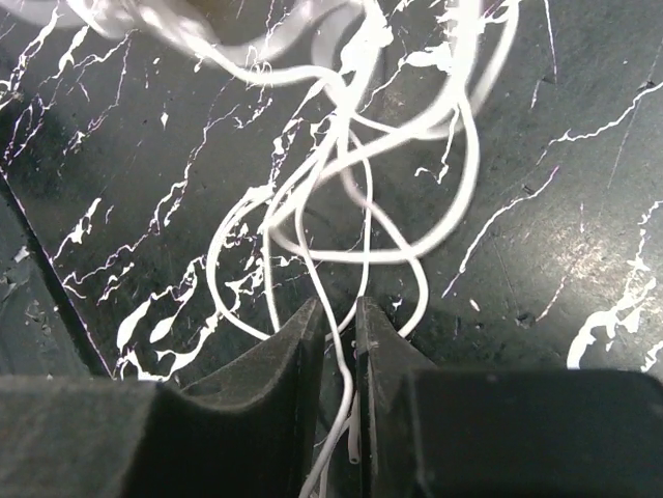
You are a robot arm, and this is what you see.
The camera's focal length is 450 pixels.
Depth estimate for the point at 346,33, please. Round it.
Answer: 7 in
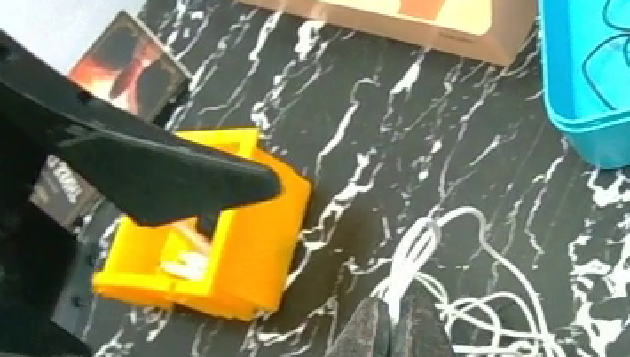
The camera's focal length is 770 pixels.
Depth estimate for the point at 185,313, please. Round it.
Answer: 25 in
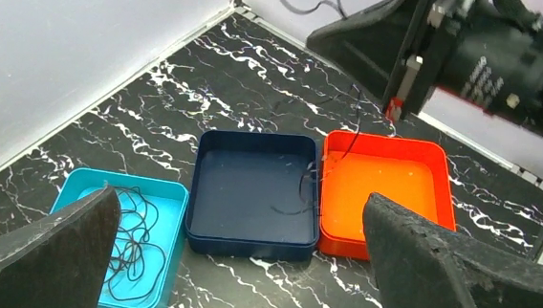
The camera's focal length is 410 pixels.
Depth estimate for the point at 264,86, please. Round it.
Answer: 31 in
